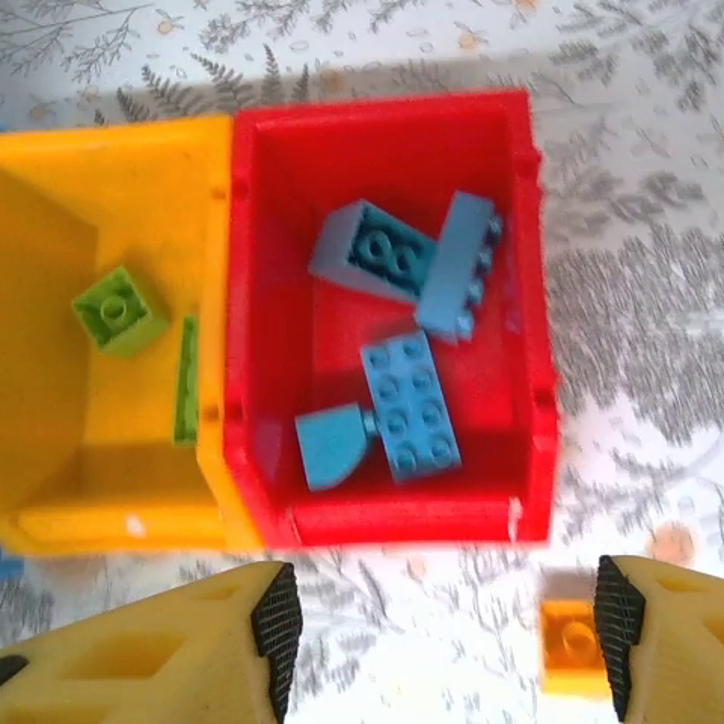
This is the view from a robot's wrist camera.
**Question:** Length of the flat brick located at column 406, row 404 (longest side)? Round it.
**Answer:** about 6 centimeters

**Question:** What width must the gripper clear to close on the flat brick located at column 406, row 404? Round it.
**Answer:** about 3 centimeters

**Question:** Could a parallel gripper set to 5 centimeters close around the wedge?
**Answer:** yes

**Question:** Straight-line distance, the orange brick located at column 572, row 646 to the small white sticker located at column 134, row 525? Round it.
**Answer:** about 19 centimeters

